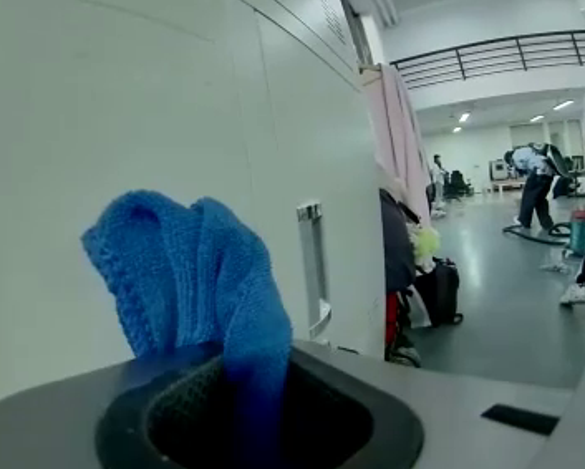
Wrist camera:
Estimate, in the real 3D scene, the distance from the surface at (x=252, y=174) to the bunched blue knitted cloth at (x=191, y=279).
About 7.3 centimetres
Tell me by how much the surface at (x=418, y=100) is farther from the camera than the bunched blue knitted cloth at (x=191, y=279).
About 470.6 centimetres
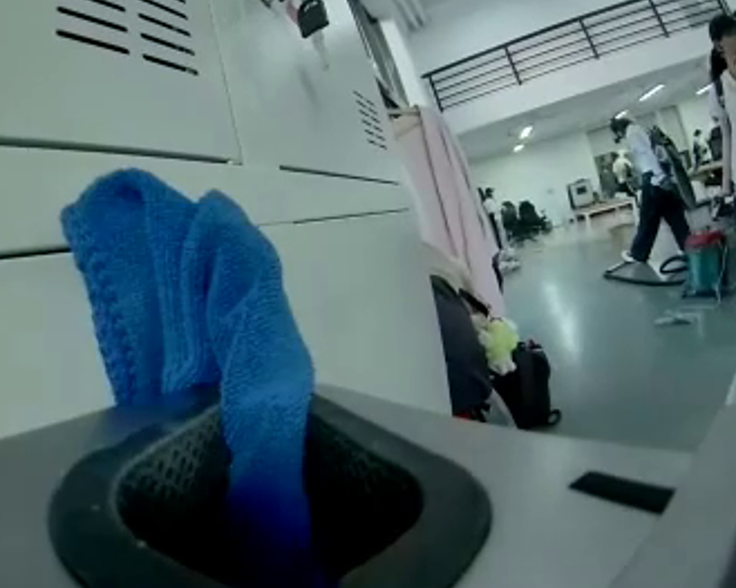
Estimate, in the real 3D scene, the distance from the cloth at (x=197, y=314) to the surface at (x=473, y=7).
About 662.8 centimetres
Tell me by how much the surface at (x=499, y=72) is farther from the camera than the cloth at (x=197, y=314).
About 475.3 centimetres
